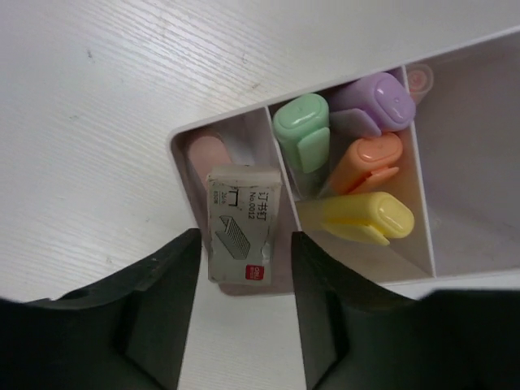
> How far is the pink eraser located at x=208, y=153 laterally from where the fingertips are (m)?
left: 0.022 m
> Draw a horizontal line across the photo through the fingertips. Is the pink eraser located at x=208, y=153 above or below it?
above
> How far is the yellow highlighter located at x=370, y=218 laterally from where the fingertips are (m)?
right: 0.052 m
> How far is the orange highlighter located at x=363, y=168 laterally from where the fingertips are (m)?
right: 0.049 m
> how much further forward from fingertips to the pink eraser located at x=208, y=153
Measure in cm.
4.9 cm
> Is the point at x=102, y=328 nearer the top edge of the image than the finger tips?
no
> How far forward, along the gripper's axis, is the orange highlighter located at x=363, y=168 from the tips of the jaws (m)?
0.011 m
